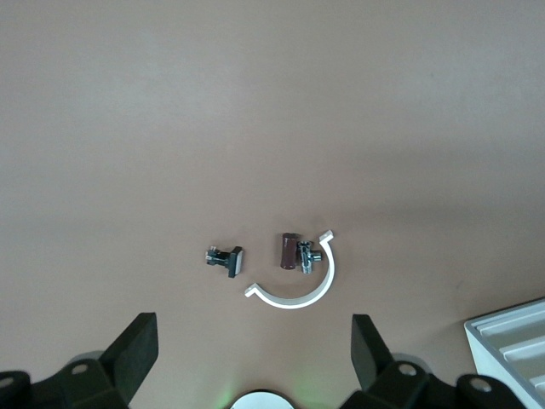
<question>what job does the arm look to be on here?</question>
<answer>Probably picking up small parts</answer>
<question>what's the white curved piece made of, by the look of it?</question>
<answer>It looks like plastic.</answer>
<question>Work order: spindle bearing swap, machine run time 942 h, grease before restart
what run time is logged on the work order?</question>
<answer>942 h</answer>
<question>Checking: how far is the table located at 255,362 from my camera right now? Reply in plain English.</question>
<answer>That's 67.9 centimetres.</answer>
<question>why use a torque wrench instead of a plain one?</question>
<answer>It lets you tighten a fastener to a set torque so you don't over- or under-tighten it.</answer>
<question>What's the straight distance from the point at 10,266 over to the table located at 255,362? Reply in plain English.</question>
<answer>They're about 51.9 centimetres apart.</answer>
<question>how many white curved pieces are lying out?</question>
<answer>There is one.</answer>
